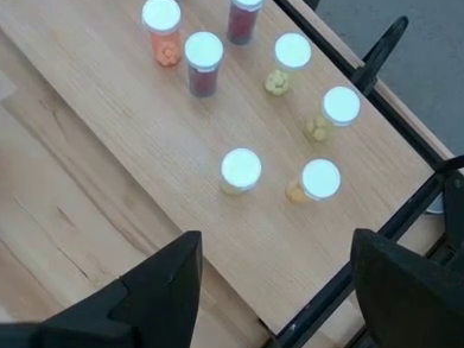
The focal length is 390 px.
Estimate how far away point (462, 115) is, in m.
1.34
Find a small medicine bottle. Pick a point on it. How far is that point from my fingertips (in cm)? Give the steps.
Where the fingertips would meet: at (280, 248), depth ≈ 10.9 cm
Small medicine bottle: at (161, 13), depth ≈ 26.7 cm
Ahead = object depth - fingertip depth = 26.7 - 10.9 = 15.8 cm
Right of the fingertips ≈ -6.7 cm
Down from the fingertips ≈ -13.6 cm
Straight-line distance = √(ahead² + right² + down²) = √(15.8² + (-6.7)² + (-13.6)²) = 21.9 cm
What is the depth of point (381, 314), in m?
0.09
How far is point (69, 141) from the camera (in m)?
0.35
